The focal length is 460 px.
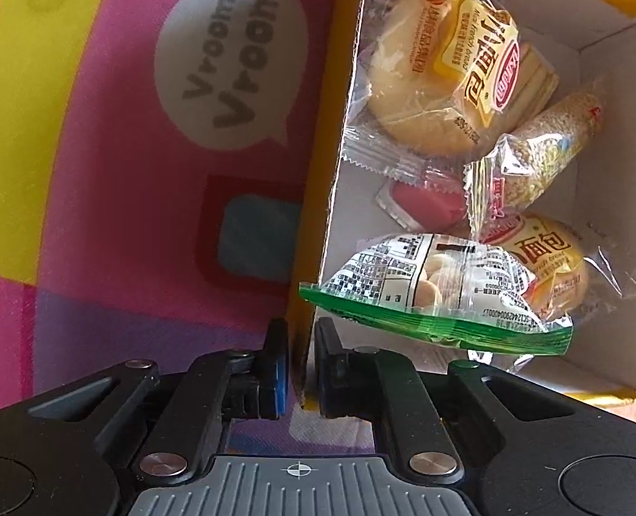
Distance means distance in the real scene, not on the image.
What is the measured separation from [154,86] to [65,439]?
16.6cm

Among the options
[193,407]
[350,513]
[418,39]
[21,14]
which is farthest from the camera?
[21,14]

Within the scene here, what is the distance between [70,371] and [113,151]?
4.17 inches

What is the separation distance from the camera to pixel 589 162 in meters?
0.198

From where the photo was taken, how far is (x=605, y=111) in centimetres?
18.1

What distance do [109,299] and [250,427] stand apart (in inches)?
3.51

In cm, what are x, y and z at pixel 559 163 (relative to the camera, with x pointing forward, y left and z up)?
(17.0, -10.2, 3.7)

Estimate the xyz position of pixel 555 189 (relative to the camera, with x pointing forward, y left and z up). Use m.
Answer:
(0.211, -0.123, 0.033)

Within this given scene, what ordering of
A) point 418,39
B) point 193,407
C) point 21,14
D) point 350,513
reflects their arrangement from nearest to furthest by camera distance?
point 350,513 < point 193,407 < point 418,39 < point 21,14

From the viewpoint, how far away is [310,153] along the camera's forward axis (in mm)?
200

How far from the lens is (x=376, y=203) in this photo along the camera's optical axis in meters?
0.206

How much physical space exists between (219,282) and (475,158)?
119mm

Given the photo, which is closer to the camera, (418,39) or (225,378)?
(225,378)

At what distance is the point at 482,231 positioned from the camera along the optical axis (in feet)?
0.528

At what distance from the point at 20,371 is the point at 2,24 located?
0.578ft

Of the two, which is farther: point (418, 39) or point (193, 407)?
point (418, 39)

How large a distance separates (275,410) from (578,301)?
0.143 meters

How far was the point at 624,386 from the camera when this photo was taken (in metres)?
0.169

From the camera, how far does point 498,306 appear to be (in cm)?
13.4

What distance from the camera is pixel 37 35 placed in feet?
0.564

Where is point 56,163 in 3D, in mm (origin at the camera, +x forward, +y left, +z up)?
(180, 119, 41)

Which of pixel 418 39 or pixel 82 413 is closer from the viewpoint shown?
pixel 82 413

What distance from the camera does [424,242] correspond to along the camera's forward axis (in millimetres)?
145
